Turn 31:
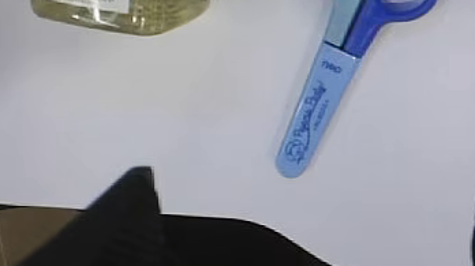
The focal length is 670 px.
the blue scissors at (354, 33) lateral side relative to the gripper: Right
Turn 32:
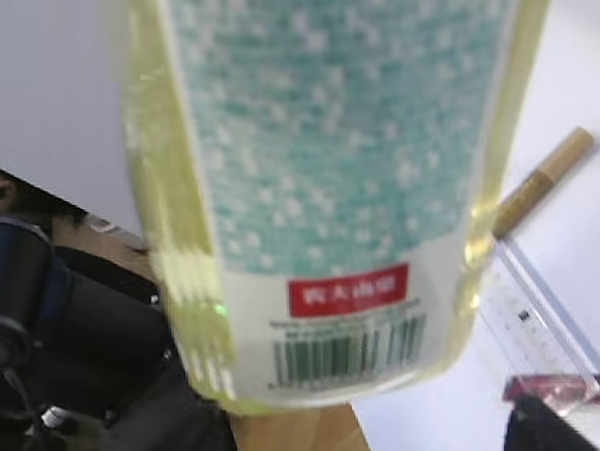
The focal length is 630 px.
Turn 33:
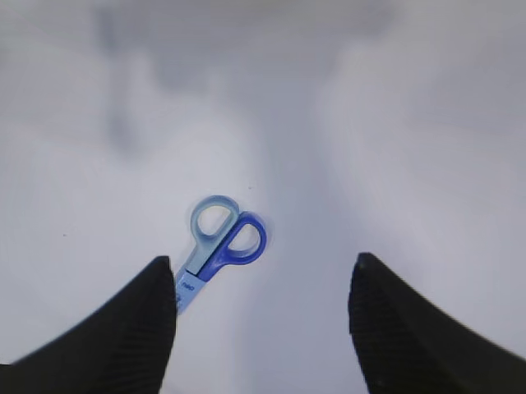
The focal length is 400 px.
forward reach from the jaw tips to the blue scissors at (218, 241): 5.0 inches
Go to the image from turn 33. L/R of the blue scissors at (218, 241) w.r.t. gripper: Left
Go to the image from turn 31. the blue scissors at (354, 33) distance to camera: 11.0 inches
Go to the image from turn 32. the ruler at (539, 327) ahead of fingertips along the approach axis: 7.8 inches
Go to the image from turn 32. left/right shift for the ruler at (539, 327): 3.9 inches to the right
